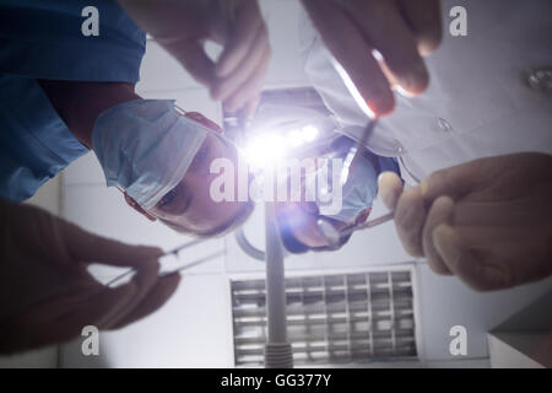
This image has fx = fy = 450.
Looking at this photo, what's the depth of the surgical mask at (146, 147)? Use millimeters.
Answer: Around 567 millimeters.
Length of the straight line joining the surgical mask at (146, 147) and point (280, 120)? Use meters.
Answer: 0.192 meters
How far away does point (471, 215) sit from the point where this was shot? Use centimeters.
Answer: Maybe 50.3 centimeters.
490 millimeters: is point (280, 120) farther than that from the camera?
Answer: yes
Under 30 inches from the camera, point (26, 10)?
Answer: yes
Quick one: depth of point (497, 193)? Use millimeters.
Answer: Approximately 528 millimeters.
